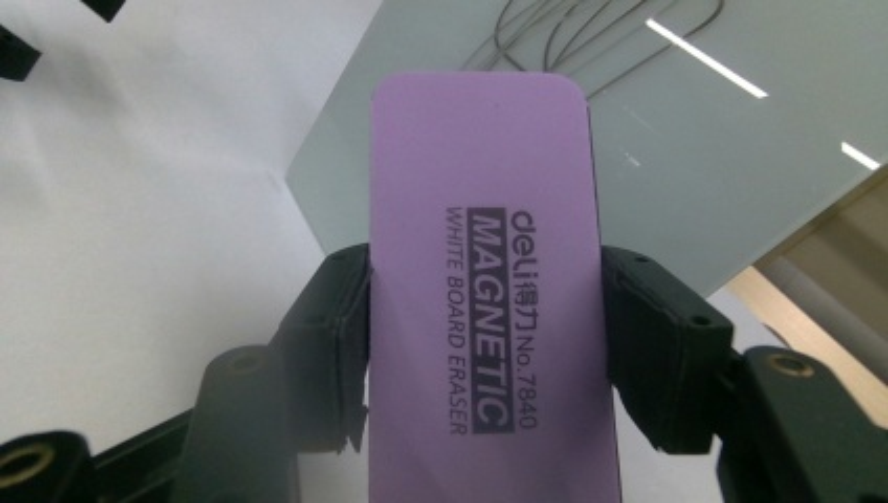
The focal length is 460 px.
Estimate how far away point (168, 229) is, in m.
0.251
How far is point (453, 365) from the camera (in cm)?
7.9
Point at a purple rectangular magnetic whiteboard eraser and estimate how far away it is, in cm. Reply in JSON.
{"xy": [491, 403], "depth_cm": 7.8}
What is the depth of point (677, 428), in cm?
7.0
